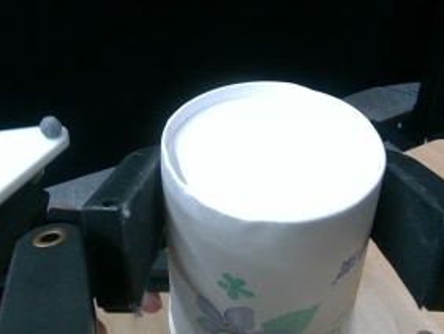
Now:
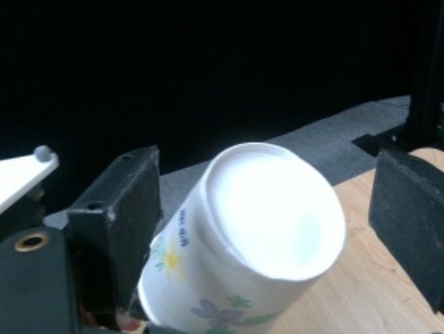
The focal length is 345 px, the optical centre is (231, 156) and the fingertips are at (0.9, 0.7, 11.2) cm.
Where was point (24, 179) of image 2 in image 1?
[27, 161]
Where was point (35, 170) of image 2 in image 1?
[41, 148]
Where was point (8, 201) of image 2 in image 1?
[6, 190]
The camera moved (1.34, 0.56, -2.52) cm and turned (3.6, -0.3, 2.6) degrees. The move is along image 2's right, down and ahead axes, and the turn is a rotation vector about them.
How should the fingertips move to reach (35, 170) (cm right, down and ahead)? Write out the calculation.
Same point in image 1: (41, 148)
Lens distortion: small
Without the rotation = (41, 148) rotated by (-3.6, 0.3, -2.6) degrees = (43, 178)
Parallax in x = 43 - 35 = 8 px, too small to triangulate
Estimated depth ≈ 14.6 cm
Right of the camera = (x - centre x) × depth / focal length = (35 - 231) × 14.6 / 345 = -8.3 cm
Down from the camera = (y - centre y) × depth / focal length = (170 - 156) × 14.6 / 345 = 0.6 cm
From the fingertips = (right, down, depth) - fingertips = (-8.3, 0.6, 14.6) - (0.9, 0.7, 11.2) = (-9.2, -0.1, 3.4) cm
If I closed now, would that point be between the fingertips? no
